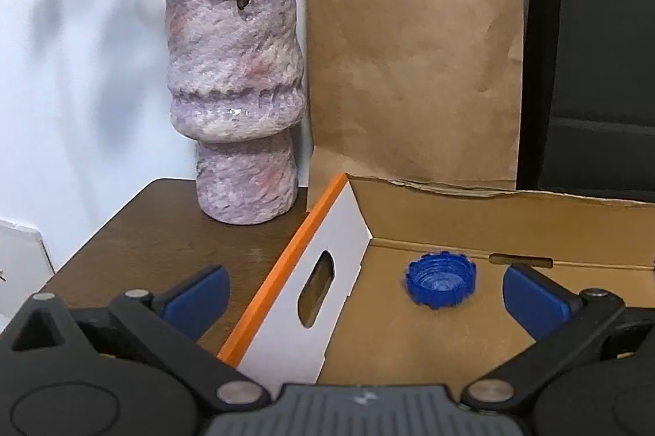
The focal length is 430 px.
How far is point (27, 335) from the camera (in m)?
0.065
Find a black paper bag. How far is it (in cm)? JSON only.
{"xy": [652, 54], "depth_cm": 30.5}
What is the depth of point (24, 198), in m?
0.607
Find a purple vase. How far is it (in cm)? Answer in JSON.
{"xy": [237, 100], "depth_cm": 35.5}
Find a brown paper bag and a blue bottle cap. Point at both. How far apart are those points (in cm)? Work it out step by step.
Brown paper bag: pixel (416, 65), depth ≈ 38.2 cm
Blue bottle cap: pixel (440, 279), depth ≈ 31.4 cm
Offset in the image plane ≈ 17.7 cm
Depth offset = 38.2 − 31.4 = 6.8 cm
Straight-line distance = √(offset in the image plane² + depth offset²) = √(17.7² + 6.8²) = 19.0 cm
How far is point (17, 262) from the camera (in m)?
0.669
